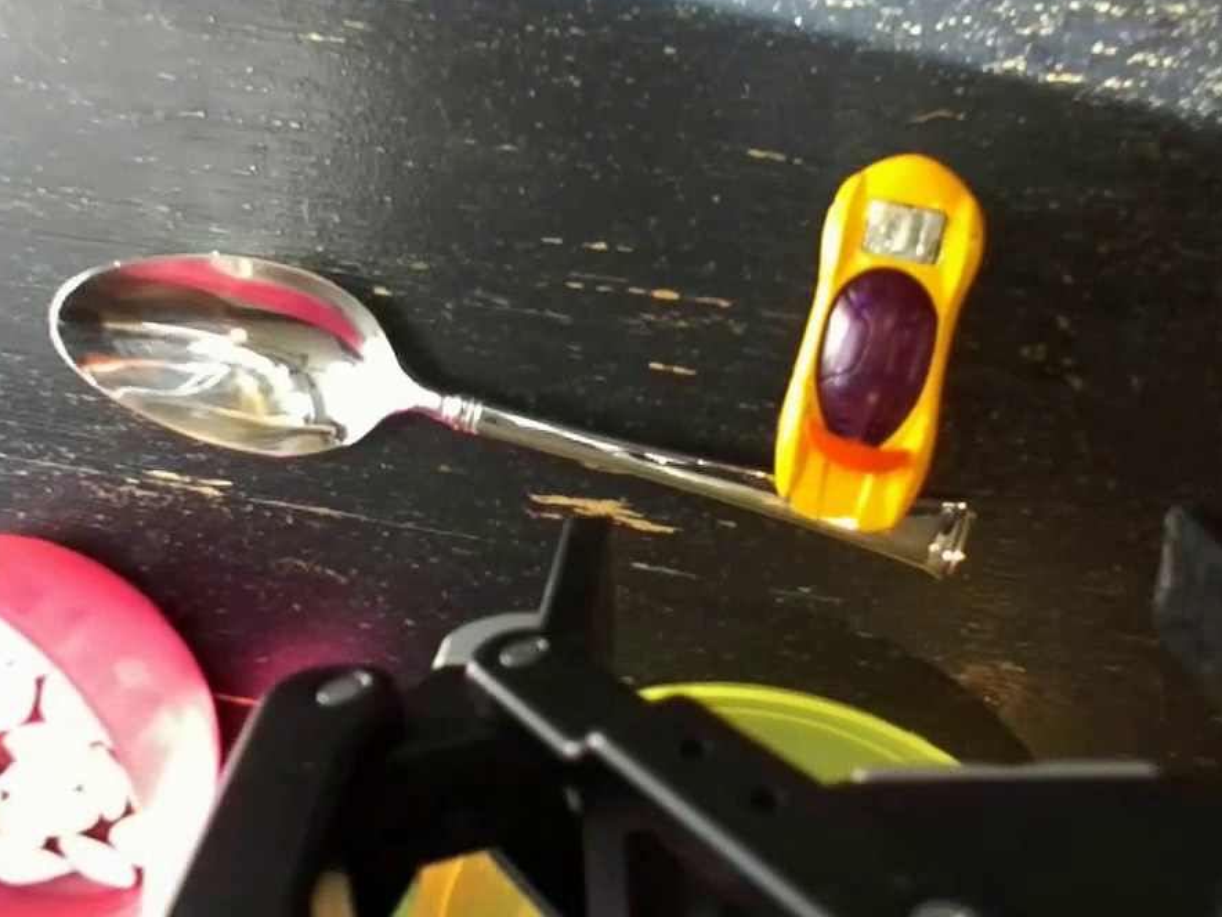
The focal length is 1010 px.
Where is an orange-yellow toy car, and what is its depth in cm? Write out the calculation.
Position in the image: (900, 255)
Edges: (832, 521), (924, 156)
Span in pixels = √((924 - 832)² + (521 - 156)²) = 376 px
Actual span ≈ 7.4 cm
Depth = focal length × actual span / span in pixels = 1010 × 7.4 / 376 = 19.9 cm
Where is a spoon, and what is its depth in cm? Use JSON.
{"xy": [219, 340], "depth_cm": 20.6}
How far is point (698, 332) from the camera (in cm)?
22.0
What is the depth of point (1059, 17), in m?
0.198
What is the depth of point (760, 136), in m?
0.210
